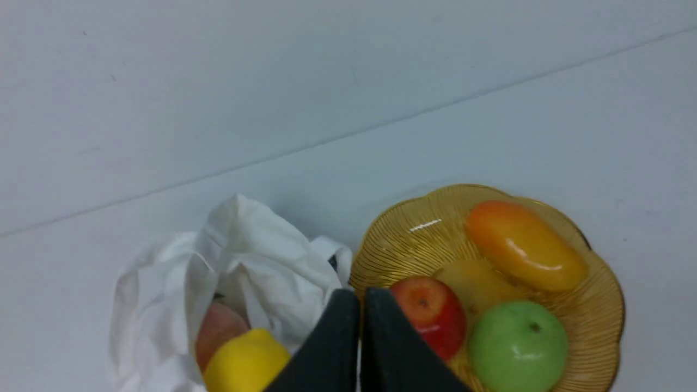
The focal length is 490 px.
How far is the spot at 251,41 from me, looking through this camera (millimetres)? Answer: Estimated at 448 mm.
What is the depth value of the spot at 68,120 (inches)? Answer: 17.5 in.
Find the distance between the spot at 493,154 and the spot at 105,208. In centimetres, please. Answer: It's about 44.1 cm.
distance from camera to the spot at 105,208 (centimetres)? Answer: Maybe 54.0 cm.
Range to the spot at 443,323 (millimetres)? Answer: Roughly 388 mm.
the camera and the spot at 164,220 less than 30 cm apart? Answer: no
